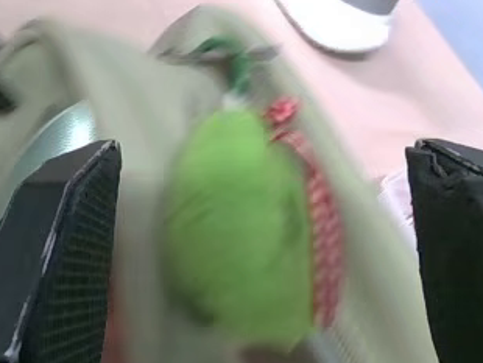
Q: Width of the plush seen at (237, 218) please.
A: 40 mm
